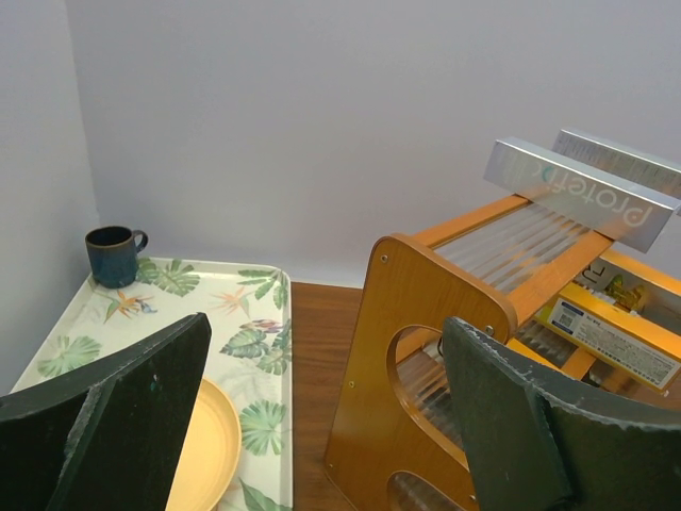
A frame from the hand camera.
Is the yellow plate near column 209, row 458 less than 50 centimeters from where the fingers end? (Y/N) Y
